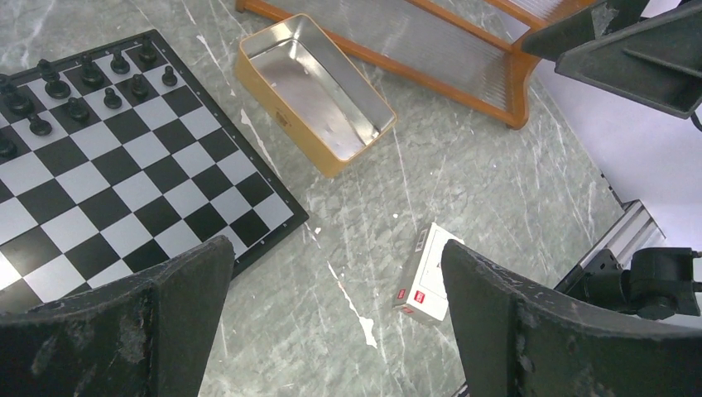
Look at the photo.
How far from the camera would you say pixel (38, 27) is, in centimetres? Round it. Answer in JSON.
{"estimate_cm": 38}
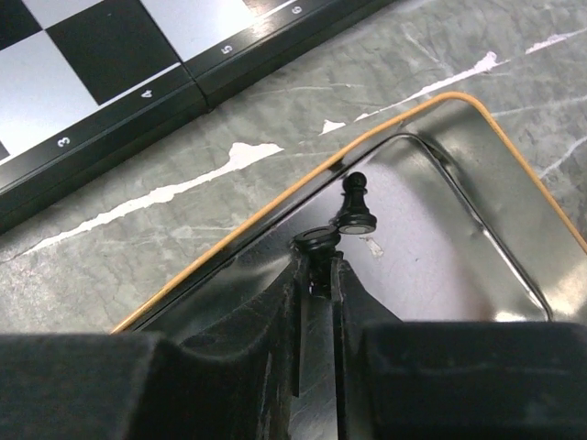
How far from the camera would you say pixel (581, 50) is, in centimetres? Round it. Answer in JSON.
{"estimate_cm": 18}
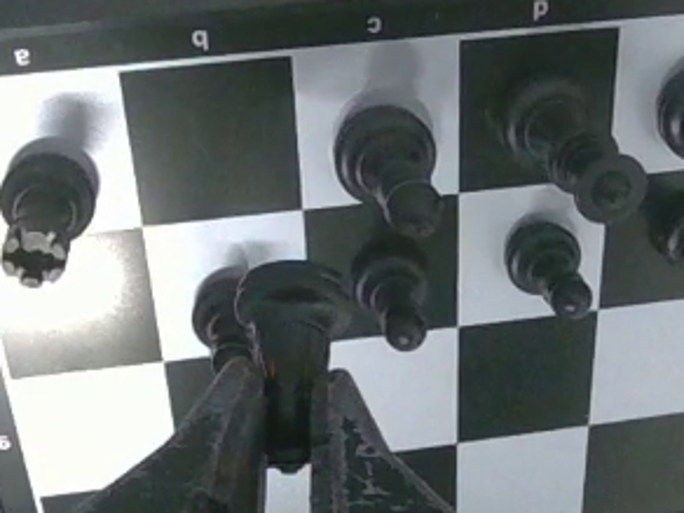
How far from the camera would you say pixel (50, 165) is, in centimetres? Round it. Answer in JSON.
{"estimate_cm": 19}
